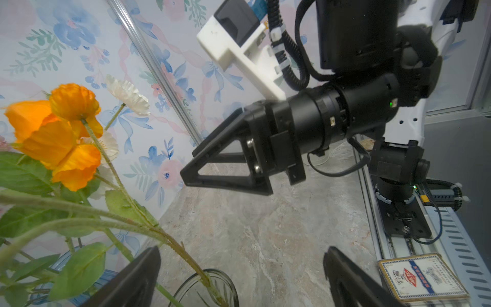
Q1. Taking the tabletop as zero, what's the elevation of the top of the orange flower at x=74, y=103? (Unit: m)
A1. Its top is 0.448 meters up.

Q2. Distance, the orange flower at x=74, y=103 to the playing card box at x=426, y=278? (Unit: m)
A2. It's about 0.539 meters.

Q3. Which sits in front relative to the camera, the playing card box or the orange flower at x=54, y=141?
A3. It looks like the orange flower is nearer.

